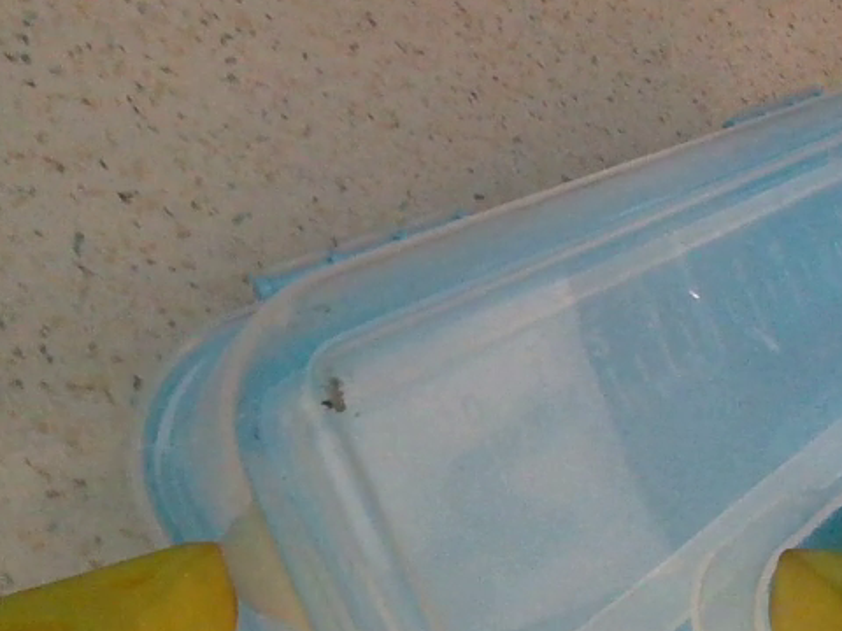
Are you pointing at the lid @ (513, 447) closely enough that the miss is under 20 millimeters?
nope
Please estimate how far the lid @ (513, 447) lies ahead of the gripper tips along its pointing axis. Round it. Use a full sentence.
The gripper's remaining advance to be level with the lid @ (513, 447) is 4 inches.
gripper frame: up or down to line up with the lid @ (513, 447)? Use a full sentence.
For pointing at the lid @ (513, 447), the required vertical shift in gripper coordinates is down.
